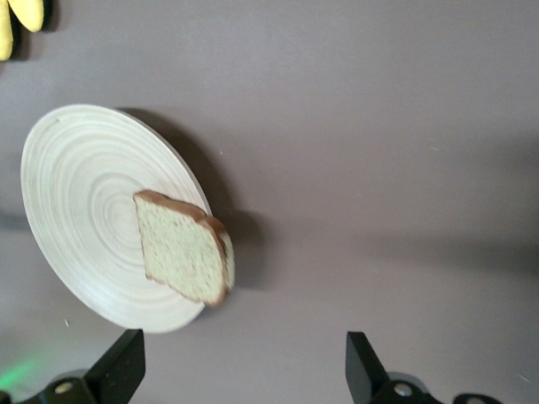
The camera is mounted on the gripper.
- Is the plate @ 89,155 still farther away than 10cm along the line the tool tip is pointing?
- yes
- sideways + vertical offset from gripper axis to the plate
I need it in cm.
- Approximately 20.9cm to the left and 10.1cm up.
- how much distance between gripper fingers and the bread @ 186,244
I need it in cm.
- The gap is 22.6cm.
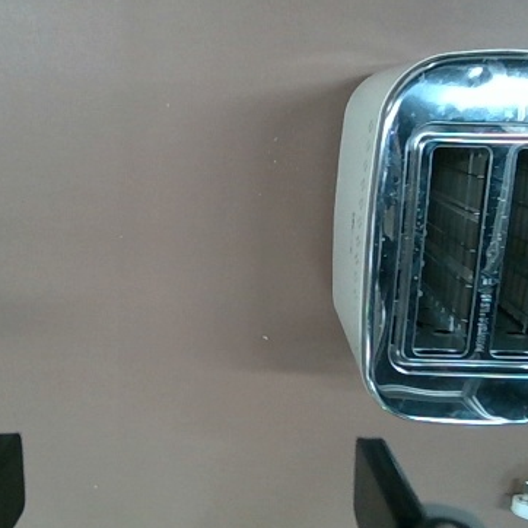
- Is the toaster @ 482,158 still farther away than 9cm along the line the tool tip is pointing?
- yes
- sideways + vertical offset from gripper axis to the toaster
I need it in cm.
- Approximately 17.4cm to the right and 9.2cm up.
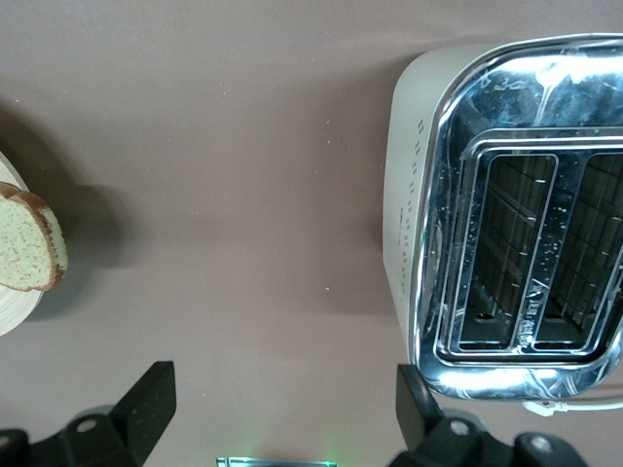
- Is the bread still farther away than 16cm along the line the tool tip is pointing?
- yes
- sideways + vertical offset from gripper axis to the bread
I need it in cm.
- Approximately 27.8cm to the left and 1.6cm up.
